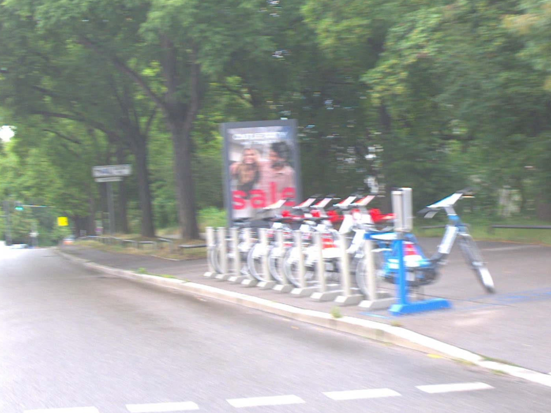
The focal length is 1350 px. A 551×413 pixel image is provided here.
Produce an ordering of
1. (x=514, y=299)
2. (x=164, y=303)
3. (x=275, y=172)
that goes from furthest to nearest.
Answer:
(x=275, y=172) > (x=164, y=303) > (x=514, y=299)

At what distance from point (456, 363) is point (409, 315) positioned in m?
2.25

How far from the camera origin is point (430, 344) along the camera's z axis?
38.4ft

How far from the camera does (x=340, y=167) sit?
44484 millimetres

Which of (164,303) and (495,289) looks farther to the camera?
(164,303)

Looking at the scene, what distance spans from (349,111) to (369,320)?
2737 cm

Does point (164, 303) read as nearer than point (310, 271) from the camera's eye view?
No

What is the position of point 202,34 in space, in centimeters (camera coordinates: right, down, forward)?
(-142, -331, 2614)

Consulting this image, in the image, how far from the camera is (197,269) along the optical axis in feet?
79.4

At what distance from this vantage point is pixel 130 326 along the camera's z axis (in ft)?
49.8

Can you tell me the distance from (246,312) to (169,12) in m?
9.18

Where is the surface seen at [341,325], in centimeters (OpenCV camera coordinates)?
(66, 119, 1364)

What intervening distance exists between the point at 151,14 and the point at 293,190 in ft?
16.5

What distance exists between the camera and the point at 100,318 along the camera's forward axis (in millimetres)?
16448

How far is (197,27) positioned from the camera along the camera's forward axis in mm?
26138

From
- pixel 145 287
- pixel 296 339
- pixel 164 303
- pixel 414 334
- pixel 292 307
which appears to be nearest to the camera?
pixel 414 334

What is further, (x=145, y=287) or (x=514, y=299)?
(x=145, y=287)

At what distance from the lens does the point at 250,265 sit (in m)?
19.5

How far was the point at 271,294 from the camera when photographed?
17.3 metres

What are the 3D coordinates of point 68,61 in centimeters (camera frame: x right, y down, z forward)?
(-715, -497, 4652)

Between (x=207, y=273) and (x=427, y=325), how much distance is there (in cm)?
1036

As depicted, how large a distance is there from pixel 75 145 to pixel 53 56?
1946 cm

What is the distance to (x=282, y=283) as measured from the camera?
17879mm
